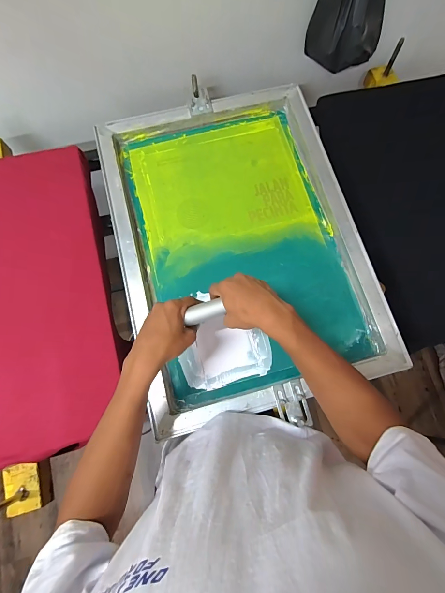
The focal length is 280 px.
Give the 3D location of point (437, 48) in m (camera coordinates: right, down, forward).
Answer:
(0.662, -0.759, 0.882)

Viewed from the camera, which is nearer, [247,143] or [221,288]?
[221,288]

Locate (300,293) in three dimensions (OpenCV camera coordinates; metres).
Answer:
(0.158, -0.006, 0.555)

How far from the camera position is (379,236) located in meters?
0.63

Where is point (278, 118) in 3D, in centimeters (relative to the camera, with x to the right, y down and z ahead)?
(13.3, -41.1, 67.7)

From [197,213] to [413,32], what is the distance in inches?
37.53

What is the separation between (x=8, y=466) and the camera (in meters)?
0.49

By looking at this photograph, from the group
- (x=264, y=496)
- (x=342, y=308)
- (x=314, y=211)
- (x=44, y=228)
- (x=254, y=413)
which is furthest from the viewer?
(x=44, y=228)

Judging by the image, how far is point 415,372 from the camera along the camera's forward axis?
127.8cm

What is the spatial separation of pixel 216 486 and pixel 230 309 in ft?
0.69

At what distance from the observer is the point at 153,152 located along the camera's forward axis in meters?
0.66

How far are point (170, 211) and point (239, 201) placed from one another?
0.15 meters

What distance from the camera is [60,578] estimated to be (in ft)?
0.78

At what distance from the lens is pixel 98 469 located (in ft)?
1.08

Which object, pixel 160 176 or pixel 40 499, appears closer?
pixel 40 499

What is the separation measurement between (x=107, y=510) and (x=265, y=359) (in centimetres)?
31.9

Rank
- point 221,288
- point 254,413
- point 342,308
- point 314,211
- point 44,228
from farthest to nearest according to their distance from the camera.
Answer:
1. point 44,228
2. point 314,211
3. point 342,308
4. point 254,413
5. point 221,288

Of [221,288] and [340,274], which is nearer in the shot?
[221,288]

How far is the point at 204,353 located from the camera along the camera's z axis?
520 mm

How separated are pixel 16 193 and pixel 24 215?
0.06 metres

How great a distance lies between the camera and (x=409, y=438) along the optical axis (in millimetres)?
270

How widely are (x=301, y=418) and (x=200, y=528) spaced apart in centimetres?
27.7

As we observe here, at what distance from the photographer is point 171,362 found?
1.691ft
